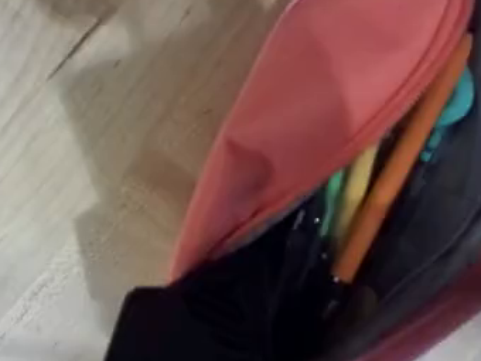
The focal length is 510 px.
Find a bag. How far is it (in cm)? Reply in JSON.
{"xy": [371, 30], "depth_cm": 17.1}
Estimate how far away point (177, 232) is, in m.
0.234
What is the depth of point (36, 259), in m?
0.217
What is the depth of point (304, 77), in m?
0.180
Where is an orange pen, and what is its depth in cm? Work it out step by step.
Position in the image: (410, 143)
Edges: (337, 279), (468, 34)
Size in the image = sqrt((468 - 337)^2 + (279 - 34)^2) = 278 px
Actual size: about 11.3 cm
Depth = focal length * actual size / size in the image = 510 * 11.3 / 278 = 20.7 cm
